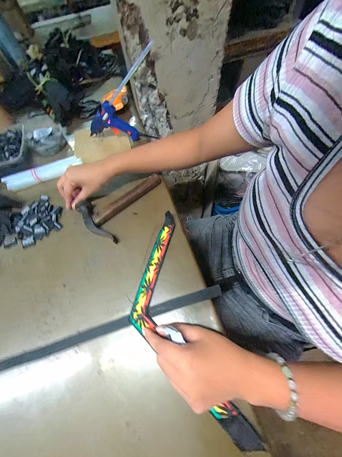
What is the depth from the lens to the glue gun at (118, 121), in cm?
44.4
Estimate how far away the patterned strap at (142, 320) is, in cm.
25.7
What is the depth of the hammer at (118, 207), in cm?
35.3
